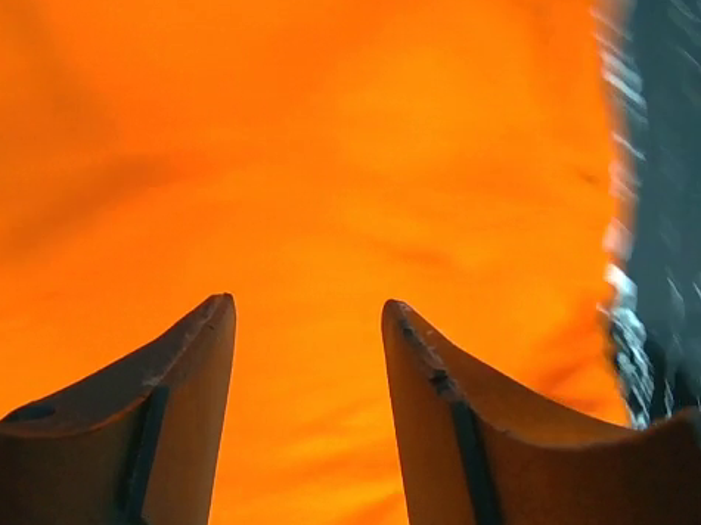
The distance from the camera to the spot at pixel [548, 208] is 297 mm.
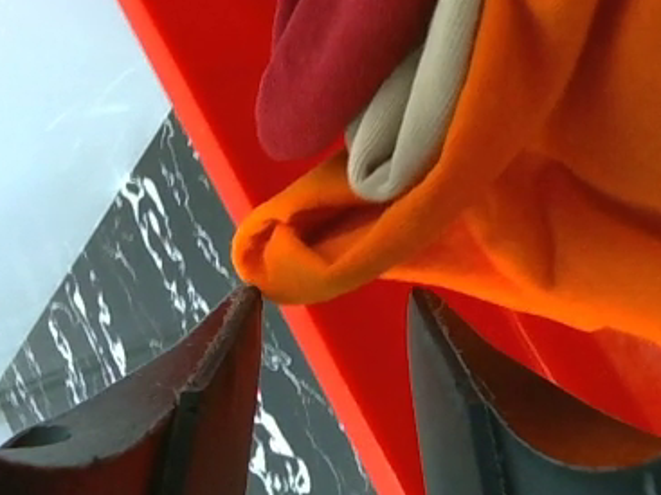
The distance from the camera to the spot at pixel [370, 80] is 124 mm.
